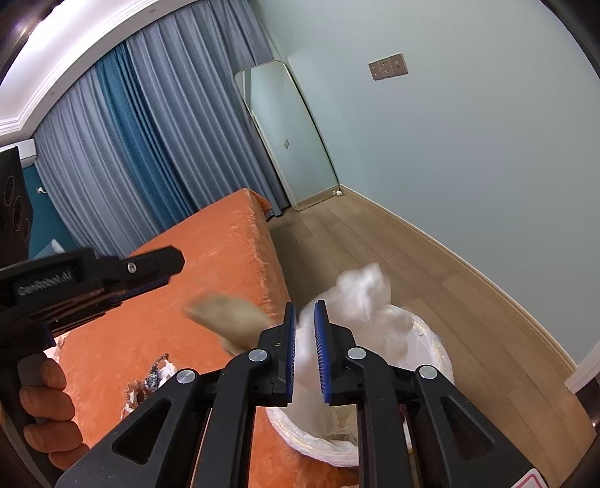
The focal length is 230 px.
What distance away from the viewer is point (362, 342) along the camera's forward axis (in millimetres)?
366

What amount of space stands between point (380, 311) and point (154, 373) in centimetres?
48.4

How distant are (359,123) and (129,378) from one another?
1595mm

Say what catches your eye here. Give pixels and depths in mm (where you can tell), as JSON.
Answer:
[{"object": "bin", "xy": [431, 338], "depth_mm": 276}, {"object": "white crumpled tissue", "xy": [359, 296]}]

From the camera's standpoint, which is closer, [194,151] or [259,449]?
[259,449]

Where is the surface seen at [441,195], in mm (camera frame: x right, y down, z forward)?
(617, -246, 869)

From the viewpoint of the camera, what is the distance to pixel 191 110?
155.5cm

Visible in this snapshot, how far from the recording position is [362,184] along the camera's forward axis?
5.450 feet

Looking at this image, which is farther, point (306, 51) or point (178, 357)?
point (306, 51)

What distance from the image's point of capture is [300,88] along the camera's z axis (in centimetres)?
171.7

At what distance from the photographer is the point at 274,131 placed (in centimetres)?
187.4

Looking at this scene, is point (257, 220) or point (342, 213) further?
point (342, 213)

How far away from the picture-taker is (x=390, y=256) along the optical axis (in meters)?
1.20

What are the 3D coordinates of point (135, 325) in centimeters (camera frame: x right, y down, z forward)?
(-59.3, 26.4, 64.8)

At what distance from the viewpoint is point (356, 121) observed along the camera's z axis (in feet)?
4.04

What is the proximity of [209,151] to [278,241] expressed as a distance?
1.00 m

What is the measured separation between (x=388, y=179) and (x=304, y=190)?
41.05 inches

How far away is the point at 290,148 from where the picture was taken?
6.456 ft
